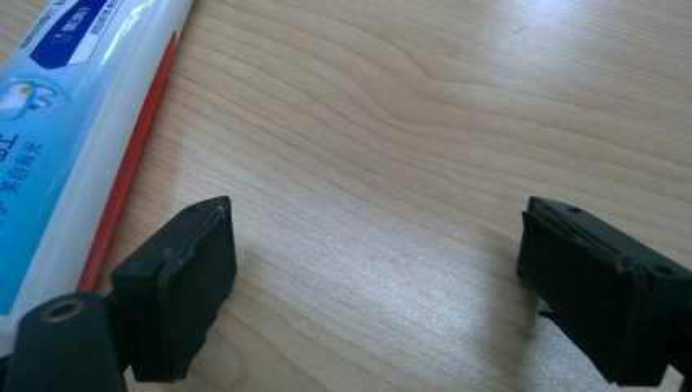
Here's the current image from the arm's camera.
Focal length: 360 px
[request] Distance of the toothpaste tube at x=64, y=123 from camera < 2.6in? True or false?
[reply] False.
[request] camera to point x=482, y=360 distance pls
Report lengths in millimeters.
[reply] 92mm.
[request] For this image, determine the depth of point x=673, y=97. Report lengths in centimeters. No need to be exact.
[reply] 13cm.
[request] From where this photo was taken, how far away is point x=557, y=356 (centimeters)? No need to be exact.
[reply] 9cm.
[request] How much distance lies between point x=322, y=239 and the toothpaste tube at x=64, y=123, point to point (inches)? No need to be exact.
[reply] 3in.
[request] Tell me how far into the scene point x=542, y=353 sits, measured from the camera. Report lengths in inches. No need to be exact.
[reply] 4in.
